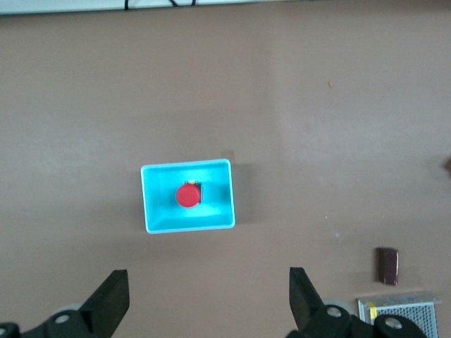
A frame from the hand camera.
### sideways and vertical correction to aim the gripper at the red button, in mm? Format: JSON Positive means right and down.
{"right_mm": -51, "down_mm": -6}

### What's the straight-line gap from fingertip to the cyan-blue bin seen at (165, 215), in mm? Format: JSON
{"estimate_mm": 359}

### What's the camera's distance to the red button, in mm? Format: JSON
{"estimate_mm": 427}

